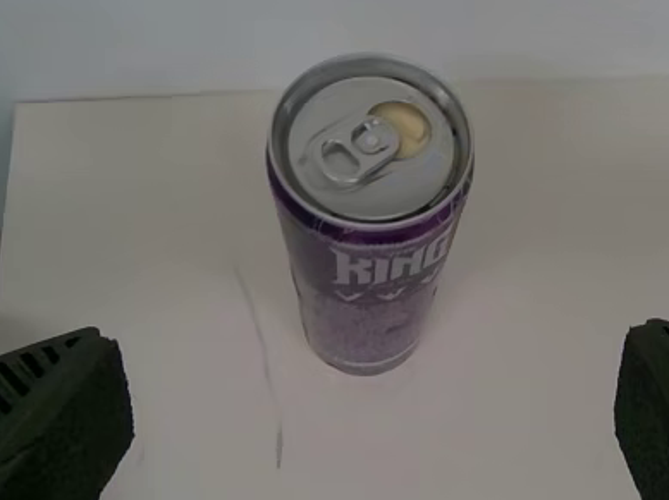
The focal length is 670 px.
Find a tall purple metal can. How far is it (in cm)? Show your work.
Location: (372, 141)
Opposite edges: (279, 214), (460, 214)
Size in pixels = 460 − 279 = 181 px
Physical size ≈ 4.8 cm
Distance from the camera = focal length × physical size ÷ size in pixels = 670 × 4.8 ÷ 181 = 17.8 cm
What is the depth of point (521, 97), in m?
0.37
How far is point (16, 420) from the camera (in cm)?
9.0
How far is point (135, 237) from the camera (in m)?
0.32
